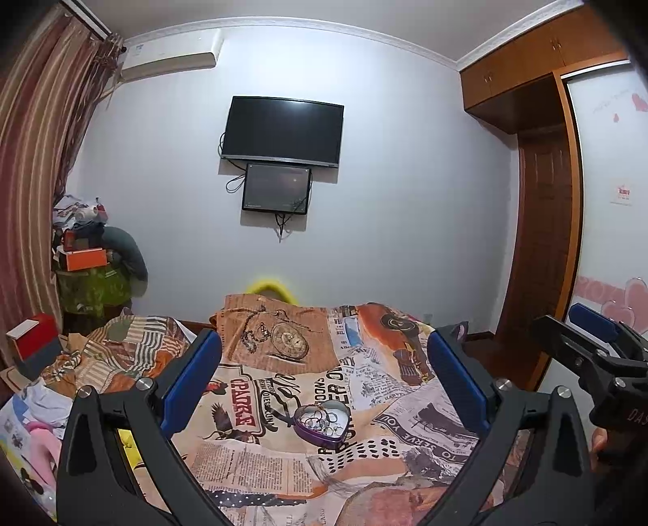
Could you check which is nearer to the camera, the spot at x=323, y=334 or the spot at x=202, y=444? The spot at x=202, y=444.
Checking: how far is the spot at x=386, y=241 from my camera right now? ~1.67 m.
How far is the spot at x=260, y=77 from me, looking through this camera? ~1.33 m.
Checking: how far is the spot at x=451, y=205 from my camera right now? ~1.72 m.
How far into the scene is the spot at x=347, y=101, counting from the camera? ~1.46 m.
For this image, is the spot at x=166, y=92 less than 0.9 m away from the camera? No.
